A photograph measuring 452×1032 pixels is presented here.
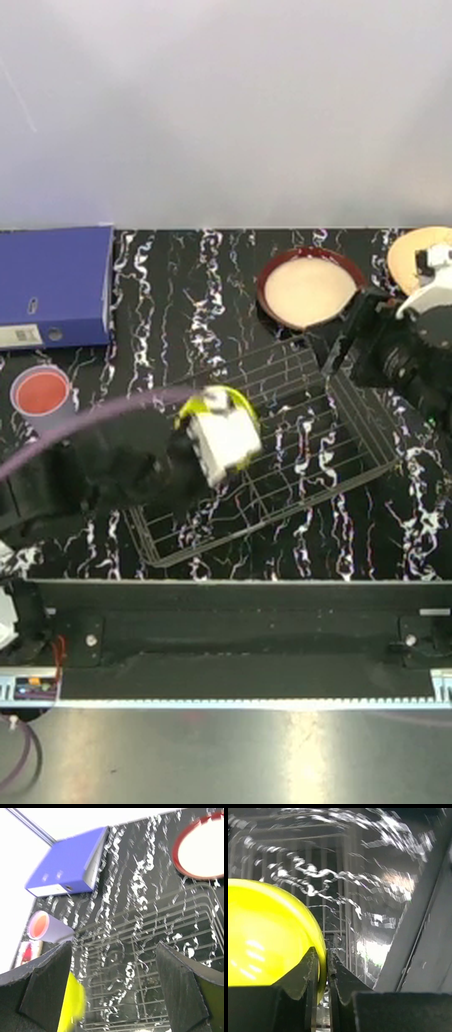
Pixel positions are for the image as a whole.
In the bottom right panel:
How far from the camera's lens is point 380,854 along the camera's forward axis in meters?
0.425

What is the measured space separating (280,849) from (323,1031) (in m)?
0.368

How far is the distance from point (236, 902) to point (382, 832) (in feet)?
1.195

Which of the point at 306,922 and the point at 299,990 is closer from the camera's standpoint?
the point at 299,990

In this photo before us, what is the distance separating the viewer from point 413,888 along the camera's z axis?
1.332 ft

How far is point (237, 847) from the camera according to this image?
45.4cm

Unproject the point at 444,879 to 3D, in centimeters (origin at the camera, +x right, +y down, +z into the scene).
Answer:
(19.2, -7.6, 40.4)

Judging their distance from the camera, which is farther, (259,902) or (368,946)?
(368,946)

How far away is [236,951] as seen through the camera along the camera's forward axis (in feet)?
0.545

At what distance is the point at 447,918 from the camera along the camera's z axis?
0.386m

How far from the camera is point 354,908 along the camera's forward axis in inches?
15.95

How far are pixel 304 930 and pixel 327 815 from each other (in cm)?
40.3

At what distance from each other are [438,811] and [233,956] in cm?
46.2

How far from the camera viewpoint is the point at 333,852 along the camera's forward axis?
434 mm

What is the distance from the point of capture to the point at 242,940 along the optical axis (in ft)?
0.540

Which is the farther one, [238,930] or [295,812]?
[295,812]

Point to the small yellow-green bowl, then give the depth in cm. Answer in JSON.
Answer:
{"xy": [239, 935], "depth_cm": 16.3}

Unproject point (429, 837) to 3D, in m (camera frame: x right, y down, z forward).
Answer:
(0.174, -0.161, 0.426)
